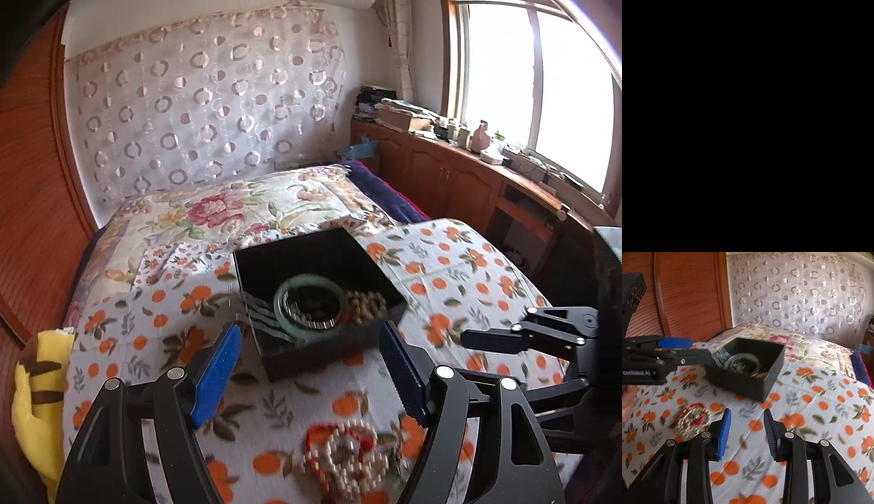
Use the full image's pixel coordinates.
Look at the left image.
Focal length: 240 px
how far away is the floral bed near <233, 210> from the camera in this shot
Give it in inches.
38.7 in
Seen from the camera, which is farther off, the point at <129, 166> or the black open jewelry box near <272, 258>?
the point at <129, 166>
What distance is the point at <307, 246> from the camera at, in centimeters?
26.3 cm
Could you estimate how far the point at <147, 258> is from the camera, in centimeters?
71.9 cm
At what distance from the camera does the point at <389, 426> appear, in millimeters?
155 mm
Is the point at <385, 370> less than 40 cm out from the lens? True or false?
true
